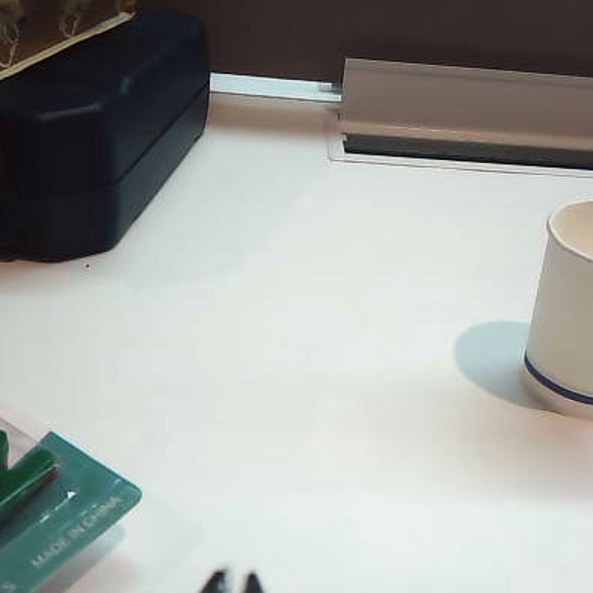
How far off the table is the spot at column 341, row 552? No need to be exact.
0 centimeters
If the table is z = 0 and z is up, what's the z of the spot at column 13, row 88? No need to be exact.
9 centimeters
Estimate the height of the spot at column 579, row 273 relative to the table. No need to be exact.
8 centimeters
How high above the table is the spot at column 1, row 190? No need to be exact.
5 centimeters
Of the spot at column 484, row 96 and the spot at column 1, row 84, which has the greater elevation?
The spot at column 1, row 84
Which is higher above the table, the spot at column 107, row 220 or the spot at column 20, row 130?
The spot at column 20, row 130
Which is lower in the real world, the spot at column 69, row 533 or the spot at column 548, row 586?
The spot at column 548, row 586
